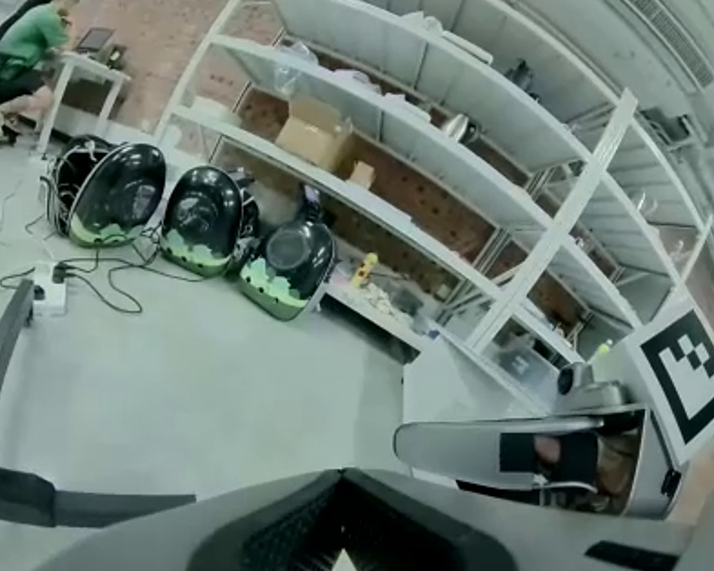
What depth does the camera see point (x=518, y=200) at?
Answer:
1233 millimetres
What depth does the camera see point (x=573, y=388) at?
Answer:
143 millimetres
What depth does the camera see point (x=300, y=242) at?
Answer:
1070 millimetres
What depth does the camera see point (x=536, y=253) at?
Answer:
1263 millimetres
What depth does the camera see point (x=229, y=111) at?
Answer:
1344 millimetres
